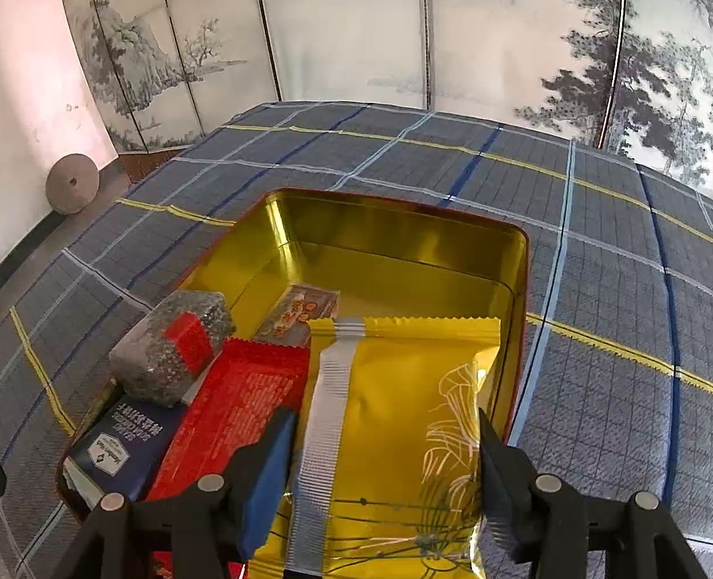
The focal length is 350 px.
Quick one: depth of pixel (117, 446)? No need to be exact.
~12 centimetres
Compare the depth of pixel (426, 36) and pixel (602, 286). Which is farther?
Pixel (426, 36)
Quick check: how far is pixel (345, 53) from pixel (117, 446)? No need to be exact.
~109 centimetres
If you measured from the camera, would pixel (570, 475) or pixel (272, 519) be closer?
Pixel (272, 519)
How far away does pixel (345, 53) sit from the point where this was shot? No need to be exact.
~88 centimetres
Taking depth into account, what's the distance between pixel (426, 36) and pixel (602, 286)? No need to be exact.
~88 centimetres
So how far away from us is pixel (313, 565) in this picture? No need to be exact.
~8 centimetres
Any idea how far pixel (570, 475) is from pixel (313, 565)? No need to be exact.
~13 centimetres
